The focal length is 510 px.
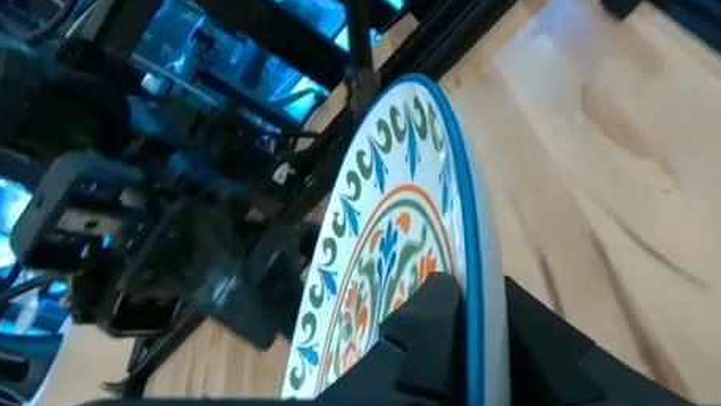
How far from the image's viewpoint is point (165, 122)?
1.104 feet

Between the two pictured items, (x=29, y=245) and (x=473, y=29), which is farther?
(x=473, y=29)

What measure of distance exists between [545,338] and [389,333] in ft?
0.076

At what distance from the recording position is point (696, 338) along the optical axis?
197mm

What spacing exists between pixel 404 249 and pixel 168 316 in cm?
23.1

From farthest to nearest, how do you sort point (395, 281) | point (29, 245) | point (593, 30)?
point (593, 30), point (29, 245), point (395, 281)

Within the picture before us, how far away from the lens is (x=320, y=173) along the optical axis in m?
0.533

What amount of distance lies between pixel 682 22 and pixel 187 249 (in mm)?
297

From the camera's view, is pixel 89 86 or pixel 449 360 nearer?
pixel 449 360

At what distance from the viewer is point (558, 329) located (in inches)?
2.97

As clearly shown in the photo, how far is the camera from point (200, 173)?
0.967 feet

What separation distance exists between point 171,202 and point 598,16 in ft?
0.965

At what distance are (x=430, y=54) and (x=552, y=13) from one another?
0.125 meters

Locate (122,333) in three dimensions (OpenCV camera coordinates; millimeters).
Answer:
(-134, 74, 302)

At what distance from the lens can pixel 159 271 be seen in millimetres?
261

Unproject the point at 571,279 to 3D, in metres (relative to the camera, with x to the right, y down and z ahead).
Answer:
(0.110, 0.040, 0.259)

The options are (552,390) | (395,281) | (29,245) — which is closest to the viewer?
(552,390)

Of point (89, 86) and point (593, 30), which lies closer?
point (89, 86)

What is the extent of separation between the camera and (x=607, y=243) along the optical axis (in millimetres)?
251

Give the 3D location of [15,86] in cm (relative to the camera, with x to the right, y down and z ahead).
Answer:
(-17.0, -5.7, 26.8)

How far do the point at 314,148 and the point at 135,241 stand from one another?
0.313 m

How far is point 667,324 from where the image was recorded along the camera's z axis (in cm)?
20.8

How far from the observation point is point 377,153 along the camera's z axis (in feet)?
0.550
